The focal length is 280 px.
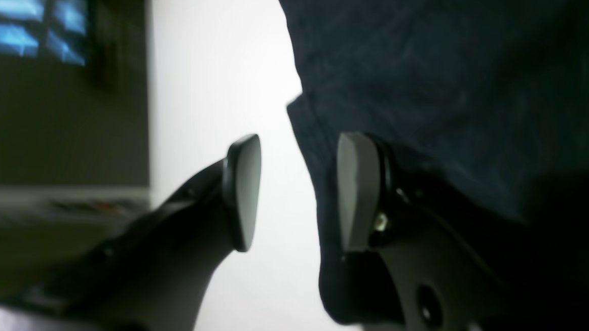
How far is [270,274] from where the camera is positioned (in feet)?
0.661

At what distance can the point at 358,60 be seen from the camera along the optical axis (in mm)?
147

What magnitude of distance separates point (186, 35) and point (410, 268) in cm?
43.2

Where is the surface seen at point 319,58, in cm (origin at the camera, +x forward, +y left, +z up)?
(17.0, -1.6, 6.6)

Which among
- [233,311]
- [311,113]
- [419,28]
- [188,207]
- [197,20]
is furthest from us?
[197,20]

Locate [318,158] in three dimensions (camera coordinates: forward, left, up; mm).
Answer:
(166, -15, 4)

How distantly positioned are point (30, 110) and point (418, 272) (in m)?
1.969

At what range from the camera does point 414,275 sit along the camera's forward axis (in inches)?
2.93

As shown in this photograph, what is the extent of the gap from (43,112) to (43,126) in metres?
0.079

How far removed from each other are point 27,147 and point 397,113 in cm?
188.9

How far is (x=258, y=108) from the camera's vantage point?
22.6 centimetres

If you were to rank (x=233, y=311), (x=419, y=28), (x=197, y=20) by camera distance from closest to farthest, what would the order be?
(x=419, y=28) → (x=233, y=311) → (x=197, y=20)

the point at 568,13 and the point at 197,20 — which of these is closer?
the point at 568,13

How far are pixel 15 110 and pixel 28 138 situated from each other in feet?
0.506

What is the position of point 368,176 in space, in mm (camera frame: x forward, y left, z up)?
(83, -23, -3)

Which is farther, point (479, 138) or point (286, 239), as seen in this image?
point (286, 239)

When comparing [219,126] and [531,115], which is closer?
[531,115]

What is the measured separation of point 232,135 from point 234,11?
0.121 meters

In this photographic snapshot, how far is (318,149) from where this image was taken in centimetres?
16.7

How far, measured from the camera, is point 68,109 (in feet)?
5.027

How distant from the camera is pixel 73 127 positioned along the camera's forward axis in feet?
5.038

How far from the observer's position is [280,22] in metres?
0.204

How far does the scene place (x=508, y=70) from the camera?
0.094 metres
